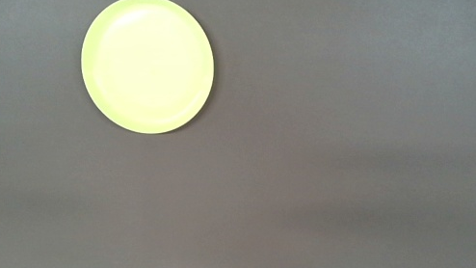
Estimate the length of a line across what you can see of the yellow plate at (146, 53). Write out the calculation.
True size ≈ 18.5 cm
Edges: (84, 80), (210, 48)
Apparent size = √((210 − 84)² + (80 − 48)²) = 130 px
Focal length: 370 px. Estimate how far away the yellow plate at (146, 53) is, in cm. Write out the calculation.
Distance from the camera = focal length × true size / apparent size = 370 × 18.5 / 130 = 52.7 cm
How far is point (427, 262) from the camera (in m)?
0.64
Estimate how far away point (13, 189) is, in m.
0.60
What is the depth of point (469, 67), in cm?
53.2
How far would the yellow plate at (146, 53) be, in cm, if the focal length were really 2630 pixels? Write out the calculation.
Distance from the camera = focal length × true size / apparent size = 2630 × 18.5 / 130 = 374.3 cm
